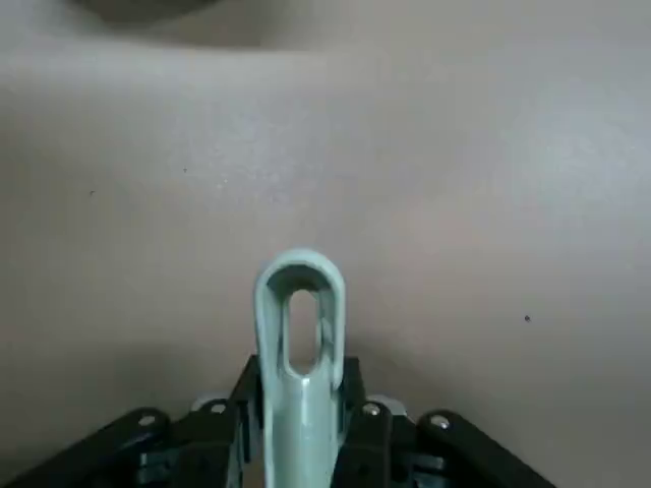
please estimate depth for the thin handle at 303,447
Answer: 14.3 centimeters
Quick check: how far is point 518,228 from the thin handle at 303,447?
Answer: 18.9 centimeters
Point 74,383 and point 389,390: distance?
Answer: 18.4 centimeters
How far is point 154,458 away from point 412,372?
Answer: 16.9 centimeters
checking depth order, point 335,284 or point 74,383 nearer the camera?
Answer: point 335,284
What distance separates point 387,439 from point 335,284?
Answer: 6.0 centimeters
